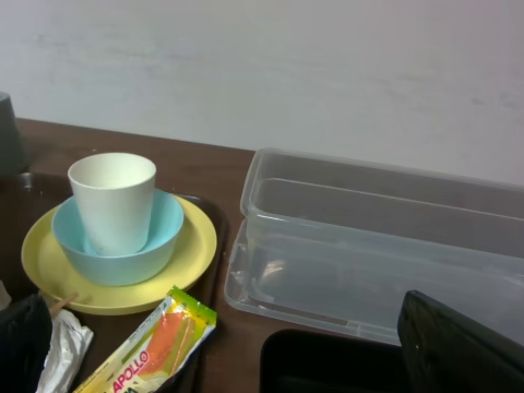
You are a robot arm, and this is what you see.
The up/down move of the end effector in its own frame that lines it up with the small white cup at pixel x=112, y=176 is 55mm down.
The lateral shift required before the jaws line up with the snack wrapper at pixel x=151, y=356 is 47mm left.
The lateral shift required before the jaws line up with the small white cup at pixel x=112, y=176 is 103mm left.
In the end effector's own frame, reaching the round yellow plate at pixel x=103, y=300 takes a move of 98mm left, 134mm down and 162mm forward.
